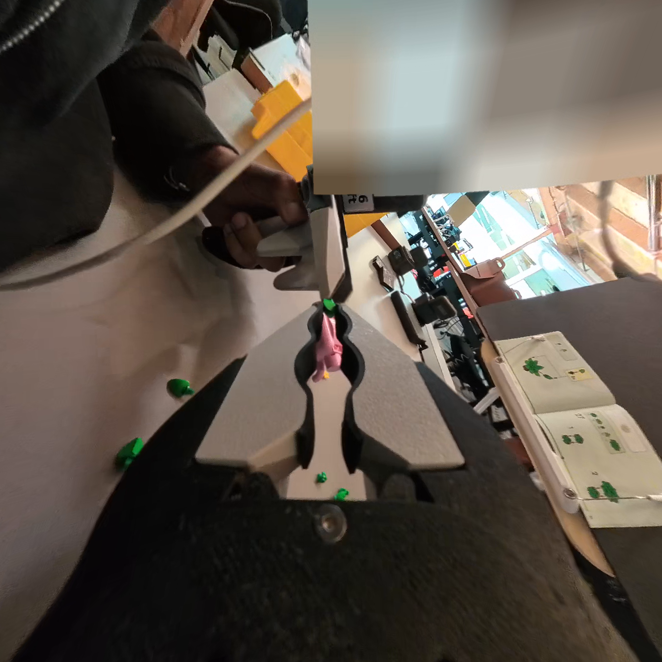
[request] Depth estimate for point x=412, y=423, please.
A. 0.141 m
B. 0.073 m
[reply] B.
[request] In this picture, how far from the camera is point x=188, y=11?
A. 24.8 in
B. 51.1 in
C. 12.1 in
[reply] B.
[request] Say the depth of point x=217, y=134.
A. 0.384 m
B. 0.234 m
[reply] B.
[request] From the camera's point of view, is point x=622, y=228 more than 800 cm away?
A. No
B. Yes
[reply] A.
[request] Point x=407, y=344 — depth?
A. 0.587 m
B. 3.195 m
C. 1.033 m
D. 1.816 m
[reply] A.
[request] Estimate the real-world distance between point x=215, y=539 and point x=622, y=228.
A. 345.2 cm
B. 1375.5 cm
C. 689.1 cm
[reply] C.
